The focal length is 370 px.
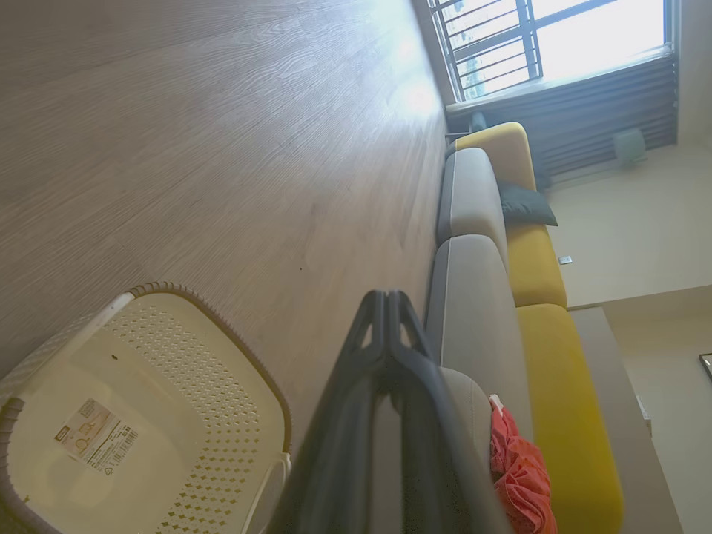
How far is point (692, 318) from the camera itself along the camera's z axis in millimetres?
2080

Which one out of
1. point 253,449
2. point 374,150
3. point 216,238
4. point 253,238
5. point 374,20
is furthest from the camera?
point 374,20

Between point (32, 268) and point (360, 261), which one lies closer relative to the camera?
point (32, 268)

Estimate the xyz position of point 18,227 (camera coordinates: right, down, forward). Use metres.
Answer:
(-0.373, -0.044, 0.424)

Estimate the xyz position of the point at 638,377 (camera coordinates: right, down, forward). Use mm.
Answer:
(1687, 666, 1981)

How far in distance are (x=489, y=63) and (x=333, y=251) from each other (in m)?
3.418

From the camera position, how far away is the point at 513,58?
334.9 cm

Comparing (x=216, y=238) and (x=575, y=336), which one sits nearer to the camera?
(x=216, y=238)

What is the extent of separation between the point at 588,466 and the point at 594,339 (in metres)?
0.903

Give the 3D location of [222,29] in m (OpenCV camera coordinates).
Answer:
(-0.287, -0.512, 0.782)

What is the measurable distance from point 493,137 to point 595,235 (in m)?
1.134

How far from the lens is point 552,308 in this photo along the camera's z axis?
1.965m

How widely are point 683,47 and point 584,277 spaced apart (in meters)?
2.285

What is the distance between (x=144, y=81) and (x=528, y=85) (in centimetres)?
365.1

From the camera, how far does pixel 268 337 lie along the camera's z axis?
0.732m

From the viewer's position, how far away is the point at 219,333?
45.9 cm

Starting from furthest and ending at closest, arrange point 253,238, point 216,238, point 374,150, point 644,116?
point 644,116
point 374,150
point 253,238
point 216,238

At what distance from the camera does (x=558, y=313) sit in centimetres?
194.2

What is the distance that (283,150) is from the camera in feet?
2.950

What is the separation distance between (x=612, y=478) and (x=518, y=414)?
22.89 inches

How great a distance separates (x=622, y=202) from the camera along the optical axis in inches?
110.69

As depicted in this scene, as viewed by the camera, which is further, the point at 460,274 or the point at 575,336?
the point at 575,336

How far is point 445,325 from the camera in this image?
1447mm
